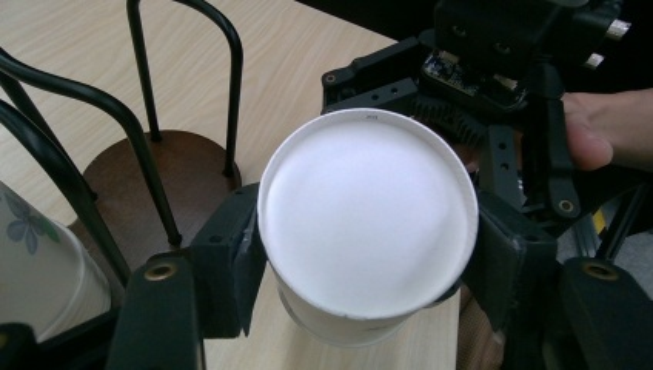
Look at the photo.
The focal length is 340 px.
Would the paper cup at (368,210) make it through a 2.2 centimetres-wide passage?
(A) Yes
(B) No
Answer: (B)
please estimate depth for the paper cup at (368,210)
(A) 20 centimetres
(B) 8 centimetres
(C) 13 centimetres
Answer: (B)
